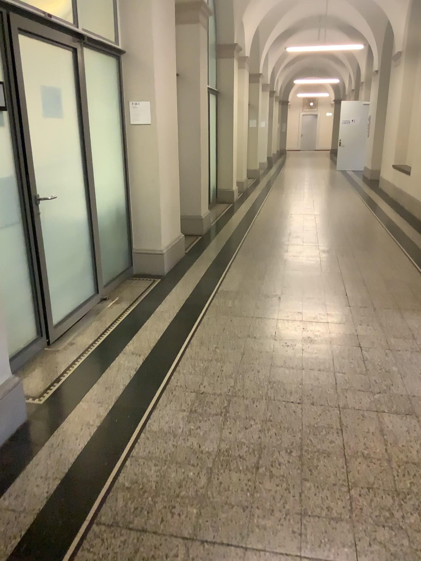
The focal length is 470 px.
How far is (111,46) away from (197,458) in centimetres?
366

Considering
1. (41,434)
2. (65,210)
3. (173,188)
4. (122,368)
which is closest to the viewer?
(41,434)

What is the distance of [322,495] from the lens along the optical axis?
198 centimetres

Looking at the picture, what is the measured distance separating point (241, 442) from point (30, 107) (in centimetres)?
243

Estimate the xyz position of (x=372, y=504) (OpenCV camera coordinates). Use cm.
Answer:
(67, 95, 193)

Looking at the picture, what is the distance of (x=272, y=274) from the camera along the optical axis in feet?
16.2

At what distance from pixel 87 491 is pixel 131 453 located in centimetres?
29

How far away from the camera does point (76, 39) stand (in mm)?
3539

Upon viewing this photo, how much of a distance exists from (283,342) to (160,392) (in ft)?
3.51

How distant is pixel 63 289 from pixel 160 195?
5.34ft

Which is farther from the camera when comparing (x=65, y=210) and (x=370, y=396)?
(x=65, y=210)

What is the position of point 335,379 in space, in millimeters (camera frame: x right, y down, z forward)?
(777, 647, 2885)

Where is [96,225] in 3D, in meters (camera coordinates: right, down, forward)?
(-1.00, -0.43, 4.12)

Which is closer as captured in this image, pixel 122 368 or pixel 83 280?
pixel 122 368

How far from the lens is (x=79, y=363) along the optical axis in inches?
122

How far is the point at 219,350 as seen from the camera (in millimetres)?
3291

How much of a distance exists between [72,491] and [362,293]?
3.21 meters

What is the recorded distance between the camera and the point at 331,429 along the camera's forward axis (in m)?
2.40

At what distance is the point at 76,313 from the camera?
149 inches

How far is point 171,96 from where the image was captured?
4609 millimetres

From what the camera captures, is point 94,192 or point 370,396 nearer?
point 370,396

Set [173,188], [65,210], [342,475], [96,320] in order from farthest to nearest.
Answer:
1. [173,188]
2. [96,320]
3. [65,210]
4. [342,475]

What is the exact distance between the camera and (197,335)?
3.54m
